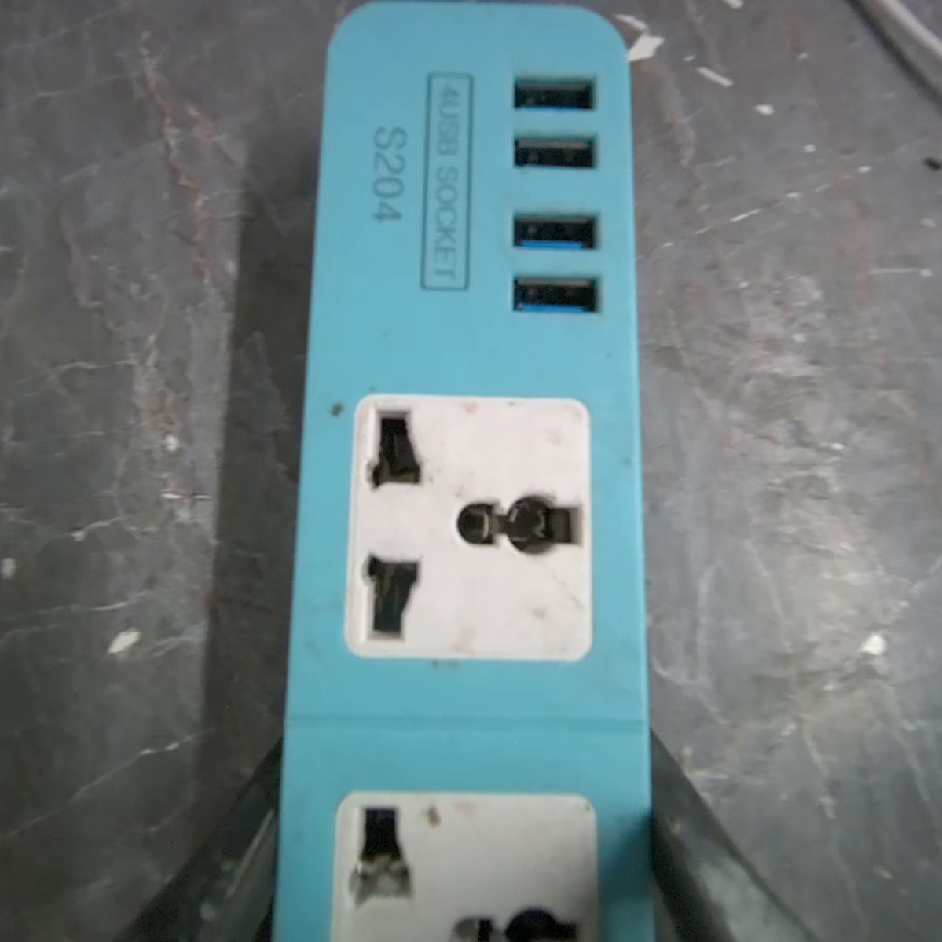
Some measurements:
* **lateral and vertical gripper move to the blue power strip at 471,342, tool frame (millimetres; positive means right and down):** [1, -68]
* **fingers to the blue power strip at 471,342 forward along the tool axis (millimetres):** 9
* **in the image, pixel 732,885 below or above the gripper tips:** below
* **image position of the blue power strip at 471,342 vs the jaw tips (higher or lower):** higher
